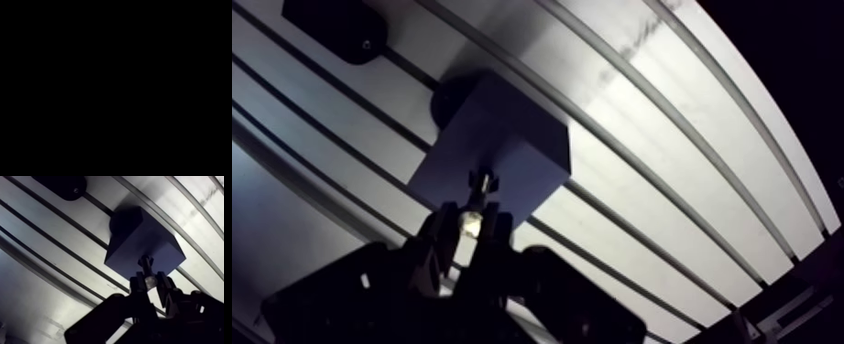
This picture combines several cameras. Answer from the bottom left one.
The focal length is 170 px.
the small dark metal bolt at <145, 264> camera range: 18.8 centimetres
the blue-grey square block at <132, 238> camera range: 19.5 centimetres
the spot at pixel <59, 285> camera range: 33.2 centimetres
